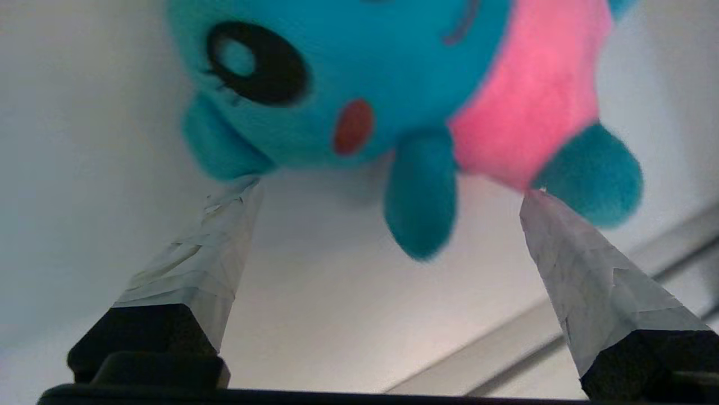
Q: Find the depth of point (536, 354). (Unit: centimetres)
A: 19.4 centimetres.
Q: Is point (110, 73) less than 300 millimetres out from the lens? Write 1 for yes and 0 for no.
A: 1
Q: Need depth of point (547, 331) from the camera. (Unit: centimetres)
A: 19.8 centimetres.
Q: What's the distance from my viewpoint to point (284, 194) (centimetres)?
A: 16.0 centimetres.
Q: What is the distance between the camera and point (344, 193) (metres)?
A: 0.168 metres.
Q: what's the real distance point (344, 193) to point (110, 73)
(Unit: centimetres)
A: 10.6 centimetres.
